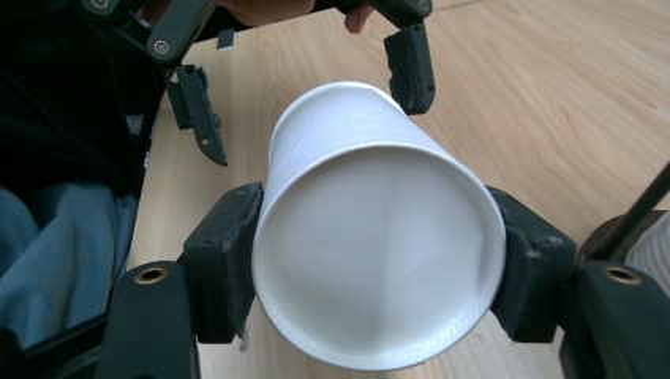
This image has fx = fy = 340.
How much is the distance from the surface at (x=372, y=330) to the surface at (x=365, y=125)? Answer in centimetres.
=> 4.6 cm
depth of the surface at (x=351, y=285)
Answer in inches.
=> 3.0 in
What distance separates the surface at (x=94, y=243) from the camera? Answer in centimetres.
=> 23.0 cm
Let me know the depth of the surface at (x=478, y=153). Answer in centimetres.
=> 25.8 cm
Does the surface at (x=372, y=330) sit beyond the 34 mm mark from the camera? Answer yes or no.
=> yes
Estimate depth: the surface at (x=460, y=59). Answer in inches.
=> 13.2 in
